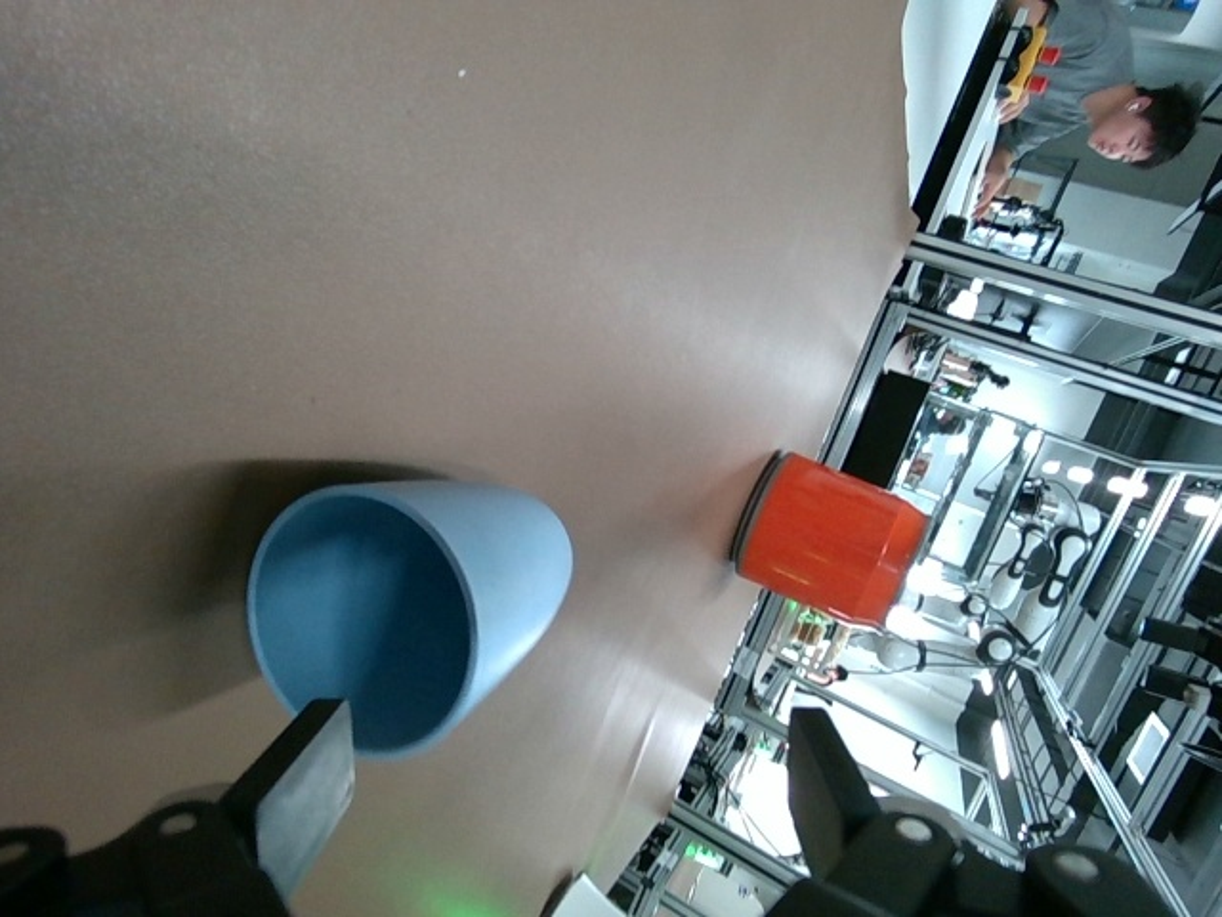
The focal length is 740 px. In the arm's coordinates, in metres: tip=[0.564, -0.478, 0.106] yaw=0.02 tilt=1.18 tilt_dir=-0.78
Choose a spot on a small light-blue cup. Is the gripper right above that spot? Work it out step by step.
Small light-blue cup: at (396, 597)
Where the gripper would land: (222, 542)
Gap right in the picture ≈ 0.035 m
Gap up in the picture ≈ -0.063 m
Picture right, in the arm's axes = (cos(yaw), sin(yaw)) = (cos(0.02), sin(0.02)) = (1.000, 0.020)
Picture up, in the arm's axes = (-sin(yaw), cos(yaw)) = (-0.020, 1.000)
Move = gap right · picture right + gap up · picture up = 0.035 · (1.000, 0.020) + (-0.063) · (-0.020, 1.000) = (0.036, -0.062) m
New position = tip + move = (0.564, -0.478) + (0.036, -0.062) = (0.600, -0.540) m
Distance to move = √(0.036² + (-0.062)²) = 0.072 m
Lined up (within 0.02 m)? 0.072 ≥ 0.02, so no
